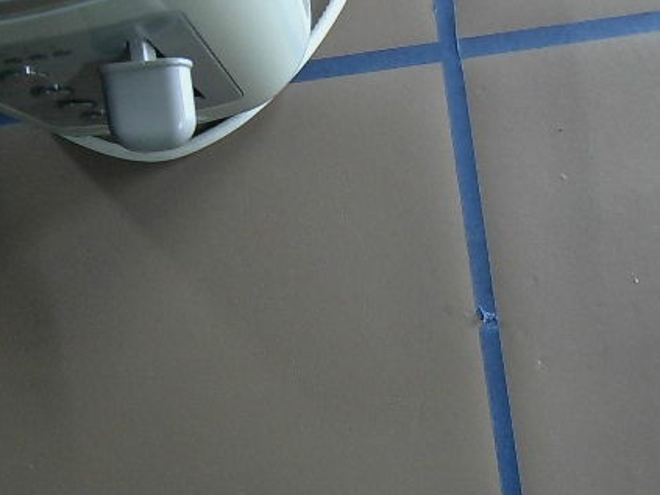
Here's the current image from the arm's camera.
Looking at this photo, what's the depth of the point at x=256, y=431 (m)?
Roughly 0.358 m.
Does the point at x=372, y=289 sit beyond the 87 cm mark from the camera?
No.
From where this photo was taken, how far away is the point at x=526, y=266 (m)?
Roughly 0.353 m.
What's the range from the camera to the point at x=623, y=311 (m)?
Roughly 0.349 m.
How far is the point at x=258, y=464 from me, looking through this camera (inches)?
Roughly 14.1 in.
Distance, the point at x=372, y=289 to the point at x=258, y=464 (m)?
Roughly 0.104 m.
